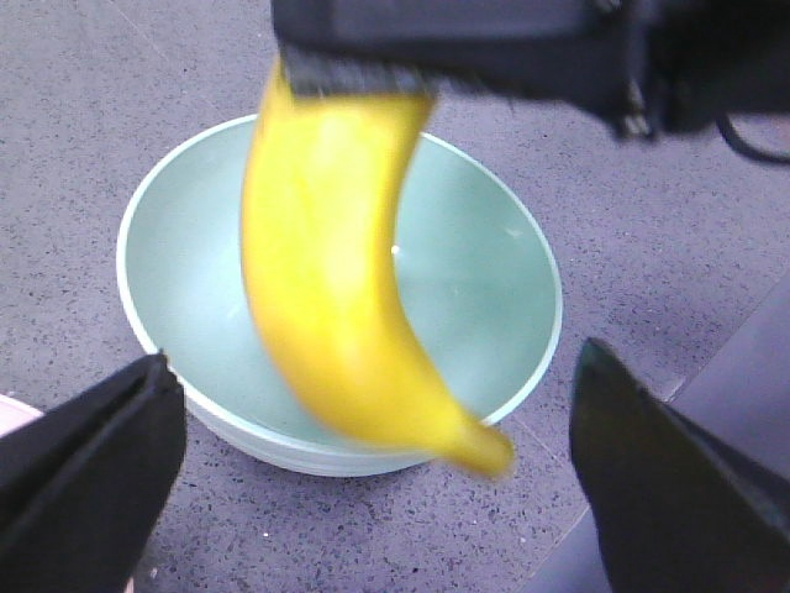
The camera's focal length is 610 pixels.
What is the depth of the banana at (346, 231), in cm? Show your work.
True size ≈ 9.3 cm
Endpoints: (316, 97), (396, 448)
Size in the image = √((396 − 316)² + (448 − 97)²) = 360 px
Distance from the camera = focal length × true size ÷ size in the image = 610 × 9.3 ÷ 360 = 15.8 cm
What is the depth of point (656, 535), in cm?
8.4
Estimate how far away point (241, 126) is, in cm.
30.5
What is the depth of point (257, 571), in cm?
26.8
